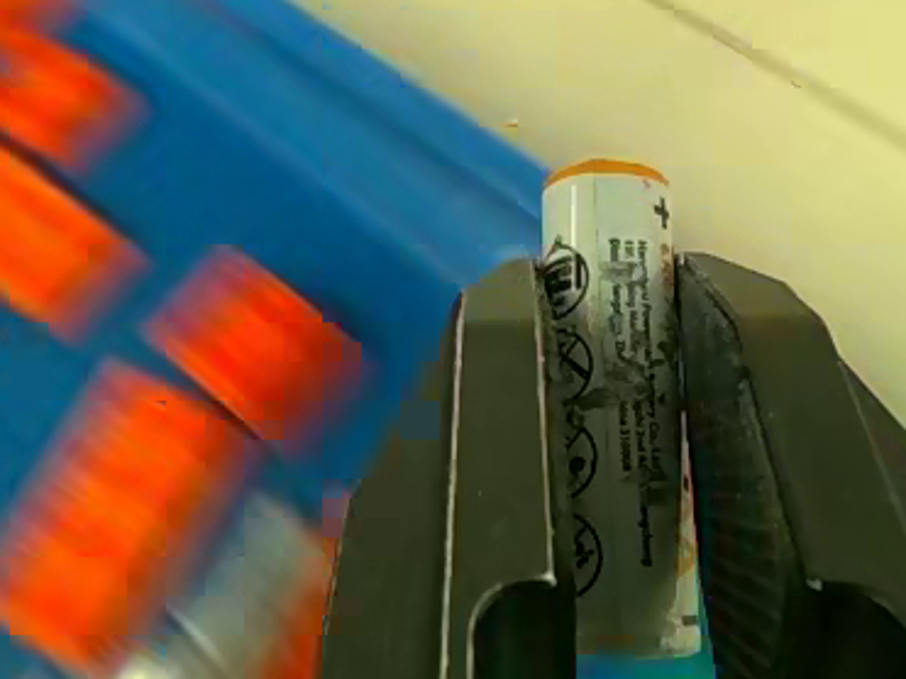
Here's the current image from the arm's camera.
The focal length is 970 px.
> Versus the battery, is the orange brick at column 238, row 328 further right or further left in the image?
Left
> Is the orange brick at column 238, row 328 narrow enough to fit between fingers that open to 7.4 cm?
Yes
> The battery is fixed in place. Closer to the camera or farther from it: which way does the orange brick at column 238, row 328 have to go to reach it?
Closer
